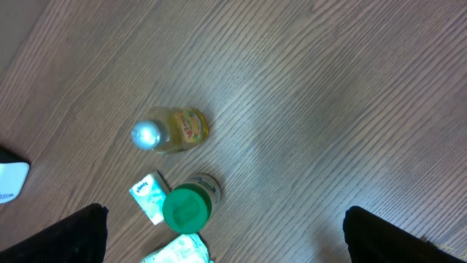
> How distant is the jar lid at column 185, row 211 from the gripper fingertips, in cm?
Looks like 25.0 cm.
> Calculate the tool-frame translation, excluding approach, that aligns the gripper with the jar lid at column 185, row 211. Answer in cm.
Move the gripper 6.4 cm left and 16.5 cm down.
